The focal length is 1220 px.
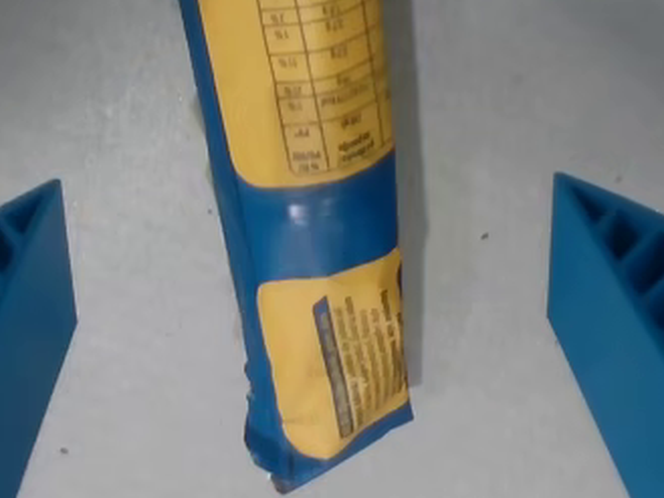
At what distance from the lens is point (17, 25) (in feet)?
0.829

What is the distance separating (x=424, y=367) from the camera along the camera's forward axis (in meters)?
0.298

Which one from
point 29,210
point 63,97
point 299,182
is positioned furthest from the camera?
point 63,97

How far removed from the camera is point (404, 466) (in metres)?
0.313

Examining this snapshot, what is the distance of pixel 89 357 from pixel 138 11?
89mm

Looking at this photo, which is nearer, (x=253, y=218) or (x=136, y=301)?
(x=253, y=218)

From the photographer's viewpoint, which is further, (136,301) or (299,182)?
(136,301)

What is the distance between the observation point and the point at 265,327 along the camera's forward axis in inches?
10.24

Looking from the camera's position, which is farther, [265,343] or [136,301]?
[136,301]

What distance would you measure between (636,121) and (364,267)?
0.069 metres

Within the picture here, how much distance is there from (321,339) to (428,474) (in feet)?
0.241

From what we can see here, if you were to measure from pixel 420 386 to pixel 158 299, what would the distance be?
0.068 metres

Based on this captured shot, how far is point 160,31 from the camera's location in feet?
0.831

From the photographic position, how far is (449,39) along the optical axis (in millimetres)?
255

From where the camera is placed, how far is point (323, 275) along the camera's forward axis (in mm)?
250

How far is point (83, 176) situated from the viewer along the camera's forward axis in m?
0.270

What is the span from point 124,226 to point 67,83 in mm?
36

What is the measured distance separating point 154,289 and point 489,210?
3.14 inches

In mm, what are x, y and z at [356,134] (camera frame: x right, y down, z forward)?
(5, -22, 235)

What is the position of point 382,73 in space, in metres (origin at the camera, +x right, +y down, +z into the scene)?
(0.010, -0.034, 0.236)

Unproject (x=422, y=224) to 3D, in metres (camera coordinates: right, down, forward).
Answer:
(0.021, -0.006, 0.278)

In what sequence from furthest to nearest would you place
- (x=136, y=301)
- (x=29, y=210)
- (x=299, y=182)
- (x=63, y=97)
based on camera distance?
1. (x=136, y=301)
2. (x=63, y=97)
3. (x=299, y=182)
4. (x=29, y=210)

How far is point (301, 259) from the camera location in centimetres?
24.8
